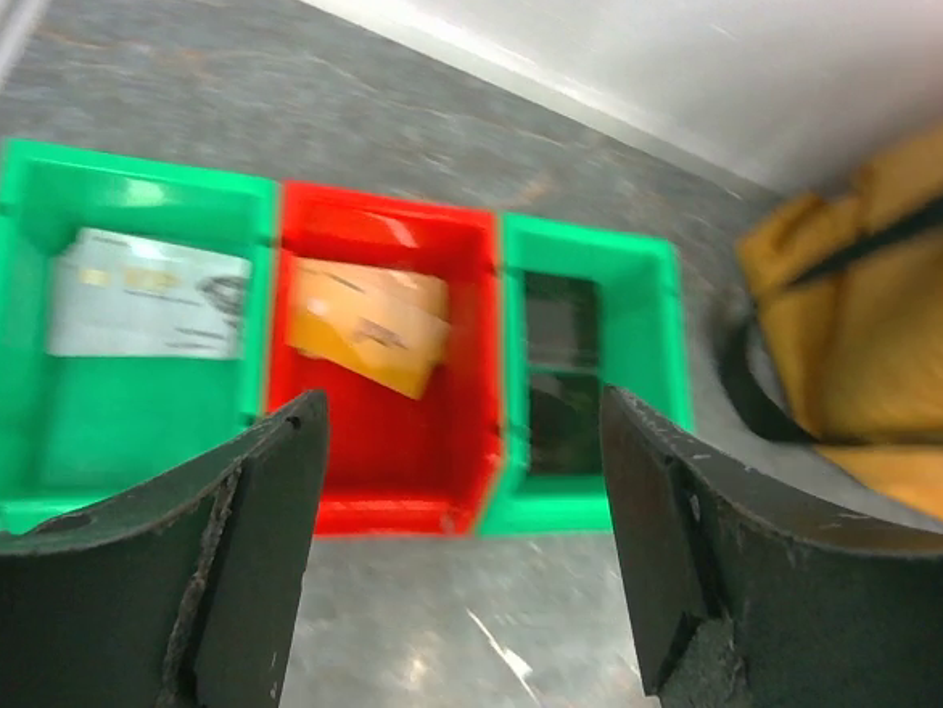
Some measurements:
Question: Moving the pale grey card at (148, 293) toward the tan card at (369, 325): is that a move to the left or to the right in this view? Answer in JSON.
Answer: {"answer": "right"}

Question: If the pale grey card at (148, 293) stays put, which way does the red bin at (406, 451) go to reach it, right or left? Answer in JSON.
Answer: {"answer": "left"}

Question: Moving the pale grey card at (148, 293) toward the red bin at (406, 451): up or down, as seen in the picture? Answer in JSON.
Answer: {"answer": "down"}

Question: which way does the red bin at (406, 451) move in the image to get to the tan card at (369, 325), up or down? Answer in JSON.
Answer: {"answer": "up"}

